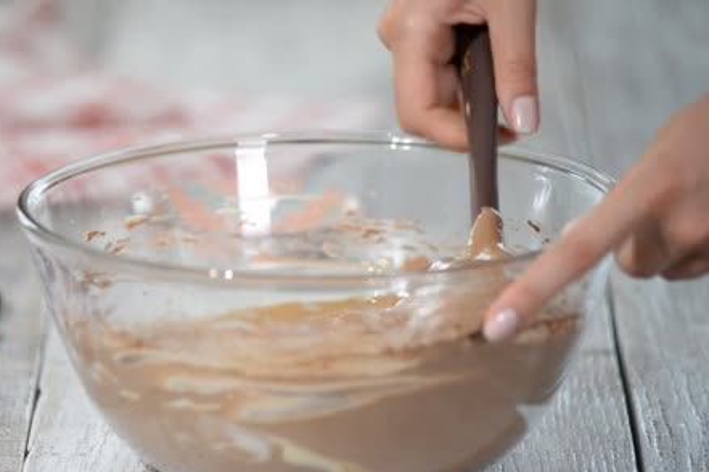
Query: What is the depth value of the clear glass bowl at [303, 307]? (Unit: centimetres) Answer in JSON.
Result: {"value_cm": 92.0}
